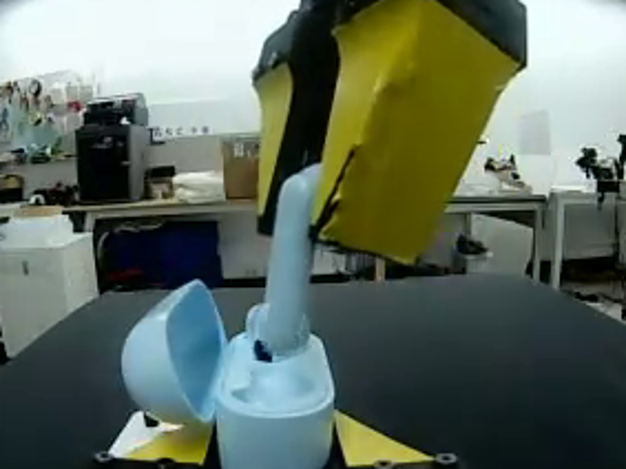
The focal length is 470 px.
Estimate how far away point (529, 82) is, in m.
2.899
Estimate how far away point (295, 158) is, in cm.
9.9
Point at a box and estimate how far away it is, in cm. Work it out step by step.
Location: (237, 149)
Opposite edges: (241, 138), (241, 197)
Span in pixels = 197 - 138 = 59 px
Real span ≈ 32.3 cm
Depth = focal length · real span / span in pixels = 470 · 32.3 / 59 = 257.3 cm
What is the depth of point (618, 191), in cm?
240.0
